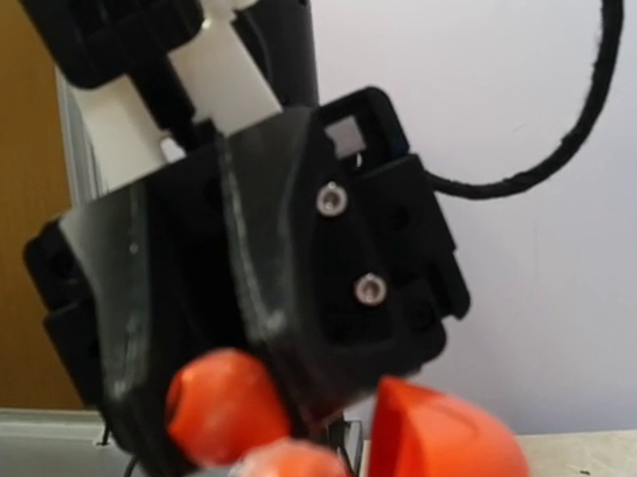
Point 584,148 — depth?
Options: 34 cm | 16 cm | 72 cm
72 cm
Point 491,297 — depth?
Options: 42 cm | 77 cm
77 cm
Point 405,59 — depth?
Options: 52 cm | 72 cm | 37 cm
72 cm
